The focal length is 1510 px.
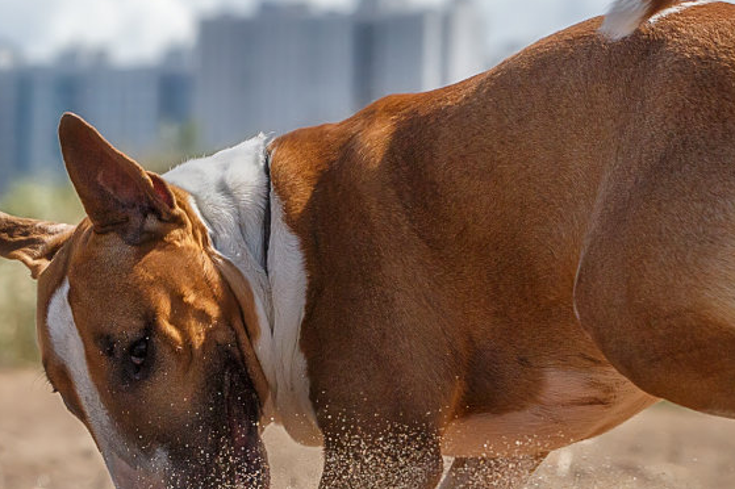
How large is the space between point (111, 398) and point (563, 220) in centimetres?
143

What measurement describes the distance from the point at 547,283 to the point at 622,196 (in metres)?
0.43

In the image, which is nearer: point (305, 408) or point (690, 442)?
point (305, 408)

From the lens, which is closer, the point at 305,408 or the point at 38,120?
the point at 305,408

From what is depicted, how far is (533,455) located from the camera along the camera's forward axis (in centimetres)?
499

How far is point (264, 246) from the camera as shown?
182 inches

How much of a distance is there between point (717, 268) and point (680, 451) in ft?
20.4

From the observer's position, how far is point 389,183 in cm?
451

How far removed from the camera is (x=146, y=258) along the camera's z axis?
4.44 metres

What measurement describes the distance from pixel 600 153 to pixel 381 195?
0.73 metres

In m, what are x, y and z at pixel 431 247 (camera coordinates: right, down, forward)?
(0.19, 0.01, 4.38)

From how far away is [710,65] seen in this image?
13.1 feet

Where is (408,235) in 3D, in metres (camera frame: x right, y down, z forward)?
(0.12, -0.02, 4.42)

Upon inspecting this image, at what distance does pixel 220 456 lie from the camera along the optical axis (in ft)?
14.9

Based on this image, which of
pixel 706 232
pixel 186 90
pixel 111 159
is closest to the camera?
pixel 706 232

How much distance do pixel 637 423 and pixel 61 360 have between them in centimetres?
741

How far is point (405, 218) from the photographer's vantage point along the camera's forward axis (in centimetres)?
444

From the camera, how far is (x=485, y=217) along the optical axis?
4309mm

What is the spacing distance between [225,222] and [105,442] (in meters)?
0.76

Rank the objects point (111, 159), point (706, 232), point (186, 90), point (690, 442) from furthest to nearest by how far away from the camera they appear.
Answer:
1. point (186, 90)
2. point (690, 442)
3. point (111, 159)
4. point (706, 232)

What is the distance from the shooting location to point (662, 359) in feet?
12.4

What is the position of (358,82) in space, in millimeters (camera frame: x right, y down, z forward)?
(-337, -6048, 56541)
